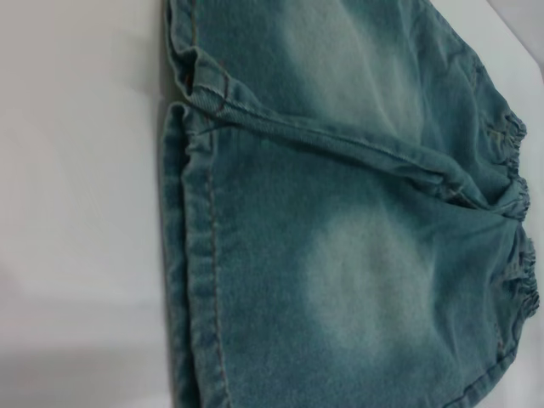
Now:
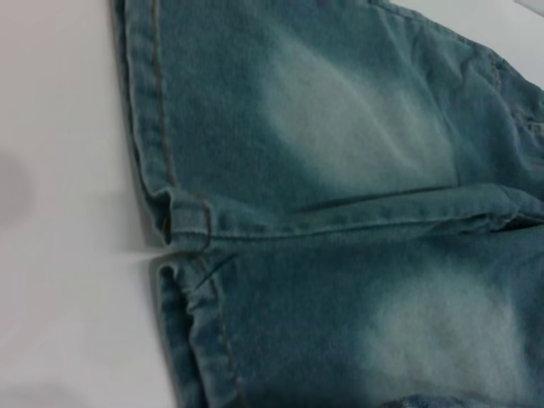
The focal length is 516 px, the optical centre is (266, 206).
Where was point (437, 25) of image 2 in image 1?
[438, 13]
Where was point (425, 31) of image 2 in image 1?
[428, 13]
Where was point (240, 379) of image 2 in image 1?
[216, 224]
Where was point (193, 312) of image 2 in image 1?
[191, 153]
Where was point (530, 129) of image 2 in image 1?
[488, 135]
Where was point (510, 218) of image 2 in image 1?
[456, 191]
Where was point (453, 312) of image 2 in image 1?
[389, 248]
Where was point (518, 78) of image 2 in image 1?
[490, 86]
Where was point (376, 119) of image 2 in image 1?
[370, 71]
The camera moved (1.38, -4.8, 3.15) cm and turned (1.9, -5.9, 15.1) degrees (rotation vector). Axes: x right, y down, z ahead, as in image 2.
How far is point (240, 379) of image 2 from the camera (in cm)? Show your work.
Match in image 1: (216, 224)
Lens distortion: small
With the camera's turn undone = (216, 224) rotated by (-1.9, 5.9, -15.1) degrees = (277, 246)
Shift in y = 246 - 379 = -133 px
Pixels from centre = 246 - 206 = 40 px
Depth = (focal length × move down - pixels from centre × move ahead) / shift = (516 × (-4.8) - 40 × 3.15) / (-133) = (-2476.8 - 126) / (-133) = -2602.8 / (-133) = 19.6 cm
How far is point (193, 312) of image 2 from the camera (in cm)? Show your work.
Match in image 1: (191, 153)
Lens distortion: small
With the camera's turn undone = (191, 153) rotated by (-1.9, 5.9, -15.1) degrees = (235, 185)
Shift in y = 185 - 312 = -127 px
Pixels from centre = 185 - 206 = -21 px
Depth = (focal length × move down - pixels from centre × move ahead) / shift = (516 × (-4.8) - (-21) × 3.15) / (-127) = (-2476.8 - (-66.15)) / (-127) = -2410.65 / (-127) = 19.0 cm
